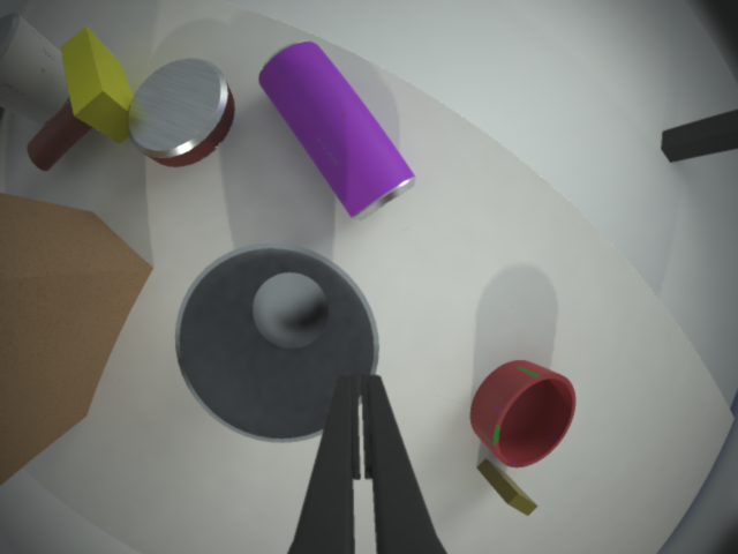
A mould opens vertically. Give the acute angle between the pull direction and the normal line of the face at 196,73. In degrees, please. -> 0°
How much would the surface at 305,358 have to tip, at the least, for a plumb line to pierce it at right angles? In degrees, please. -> 75°
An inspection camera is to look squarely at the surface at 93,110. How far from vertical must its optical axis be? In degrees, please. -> 90°
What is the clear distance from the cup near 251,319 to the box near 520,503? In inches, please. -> 8 in
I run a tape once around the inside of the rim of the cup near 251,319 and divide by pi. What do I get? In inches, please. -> 3 in
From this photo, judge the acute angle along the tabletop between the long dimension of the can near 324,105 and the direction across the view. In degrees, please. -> 56°
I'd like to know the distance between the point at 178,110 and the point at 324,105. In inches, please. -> 4 in
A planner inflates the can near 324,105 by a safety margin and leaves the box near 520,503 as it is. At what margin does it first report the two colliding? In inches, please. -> 10 in
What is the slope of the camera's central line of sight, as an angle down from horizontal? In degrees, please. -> 80°
